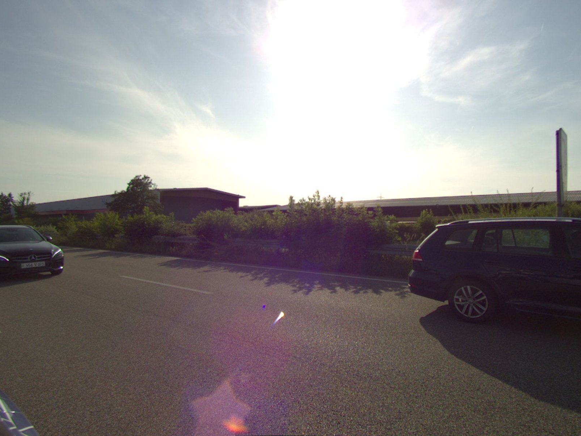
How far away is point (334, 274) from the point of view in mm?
9883

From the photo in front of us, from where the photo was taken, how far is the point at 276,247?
13.1 metres

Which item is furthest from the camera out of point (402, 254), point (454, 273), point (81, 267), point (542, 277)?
point (81, 267)

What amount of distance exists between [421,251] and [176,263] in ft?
32.2

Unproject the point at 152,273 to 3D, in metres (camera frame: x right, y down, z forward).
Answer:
(-4.14, 1.60, 10.78)

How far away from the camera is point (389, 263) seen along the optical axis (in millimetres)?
5908

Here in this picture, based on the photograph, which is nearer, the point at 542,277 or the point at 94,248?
the point at 542,277

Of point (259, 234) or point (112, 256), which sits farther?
point (112, 256)

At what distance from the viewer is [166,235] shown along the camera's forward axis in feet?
58.9

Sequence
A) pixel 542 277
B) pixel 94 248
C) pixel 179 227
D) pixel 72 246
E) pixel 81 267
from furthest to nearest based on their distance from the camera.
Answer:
pixel 72 246 → pixel 94 248 → pixel 179 227 → pixel 81 267 → pixel 542 277

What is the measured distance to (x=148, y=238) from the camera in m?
18.9

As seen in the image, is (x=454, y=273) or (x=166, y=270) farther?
(x=166, y=270)

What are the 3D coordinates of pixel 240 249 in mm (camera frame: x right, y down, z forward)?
(-1932, 1195, 13958)

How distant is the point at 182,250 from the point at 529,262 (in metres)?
14.4

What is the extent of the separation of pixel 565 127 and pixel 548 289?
17.8 ft

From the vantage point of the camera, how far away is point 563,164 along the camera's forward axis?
26.8 ft

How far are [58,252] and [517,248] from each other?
21567mm

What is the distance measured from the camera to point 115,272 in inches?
432

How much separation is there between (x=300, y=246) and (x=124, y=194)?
60211mm

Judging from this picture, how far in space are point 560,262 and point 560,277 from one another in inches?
8.0

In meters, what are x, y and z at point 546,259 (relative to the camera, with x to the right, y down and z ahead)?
(3.30, 0.52, 4.74)

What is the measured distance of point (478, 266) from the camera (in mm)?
5057

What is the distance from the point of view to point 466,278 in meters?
5.12
